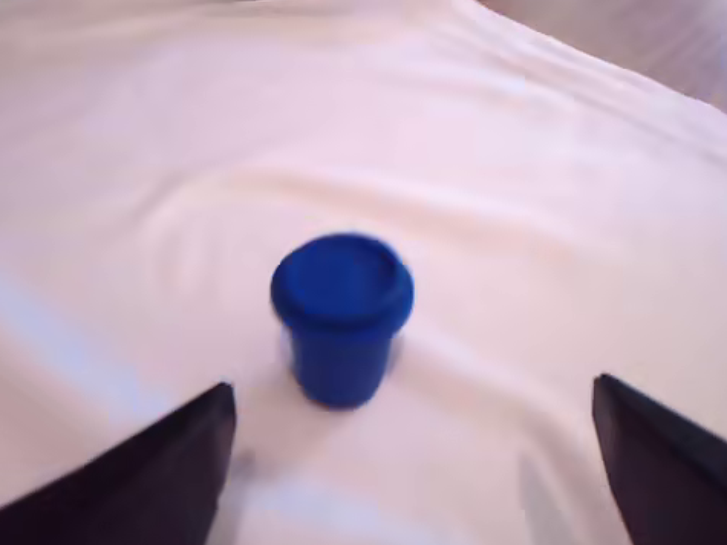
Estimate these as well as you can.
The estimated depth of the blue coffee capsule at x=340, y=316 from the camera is 173 mm.
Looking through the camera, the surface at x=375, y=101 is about 320 mm away.
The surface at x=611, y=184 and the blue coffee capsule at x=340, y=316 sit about 164 mm from each other.
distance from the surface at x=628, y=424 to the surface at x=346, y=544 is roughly 89 mm
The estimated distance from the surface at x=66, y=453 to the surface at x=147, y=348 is 39 mm.
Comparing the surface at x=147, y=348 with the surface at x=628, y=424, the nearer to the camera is the surface at x=628, y=424.
